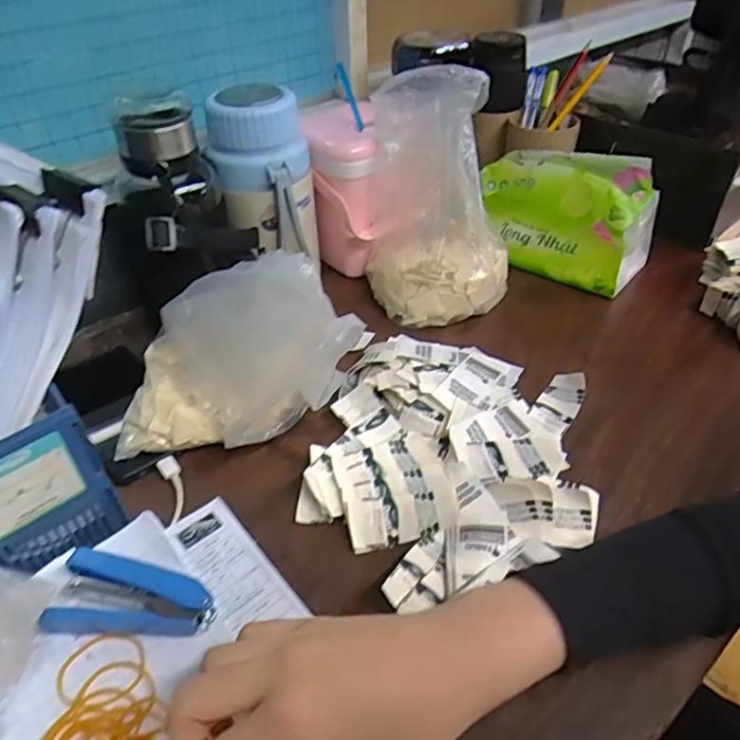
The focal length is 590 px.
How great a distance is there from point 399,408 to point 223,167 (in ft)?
0.883

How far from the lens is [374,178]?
577 mm

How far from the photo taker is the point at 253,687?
0.252 meters

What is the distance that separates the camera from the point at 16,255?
314mm

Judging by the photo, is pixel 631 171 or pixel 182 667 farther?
pixel 631 171

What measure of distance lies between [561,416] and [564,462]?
0.064 m

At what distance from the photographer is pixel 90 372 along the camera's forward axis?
570 mm

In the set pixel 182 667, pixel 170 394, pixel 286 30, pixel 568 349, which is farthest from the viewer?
pixel 286 30

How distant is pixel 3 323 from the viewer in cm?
32.3

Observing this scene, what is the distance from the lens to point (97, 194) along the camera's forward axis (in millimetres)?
323

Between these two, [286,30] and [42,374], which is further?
[286,30]

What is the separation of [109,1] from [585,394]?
518mm

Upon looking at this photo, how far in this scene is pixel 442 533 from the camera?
0.400 m

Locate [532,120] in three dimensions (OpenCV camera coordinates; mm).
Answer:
(199, -305, 721)

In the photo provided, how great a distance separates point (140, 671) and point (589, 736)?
24.5 cm

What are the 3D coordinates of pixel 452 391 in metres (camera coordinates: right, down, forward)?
(0.067, 0.017, 0.483)

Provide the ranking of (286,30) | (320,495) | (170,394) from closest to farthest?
1. (320,495)
2. (170,394)
3. (286,30)

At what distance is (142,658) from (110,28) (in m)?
0.496

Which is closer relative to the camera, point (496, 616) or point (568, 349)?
point (496, 616)

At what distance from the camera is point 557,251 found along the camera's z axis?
633 millimetres

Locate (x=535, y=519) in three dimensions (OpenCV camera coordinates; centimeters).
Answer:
(11.4, 10.3, 40.6)

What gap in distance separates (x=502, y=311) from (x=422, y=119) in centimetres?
20.6

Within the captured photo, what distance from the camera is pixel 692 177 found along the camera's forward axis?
75.5 cm
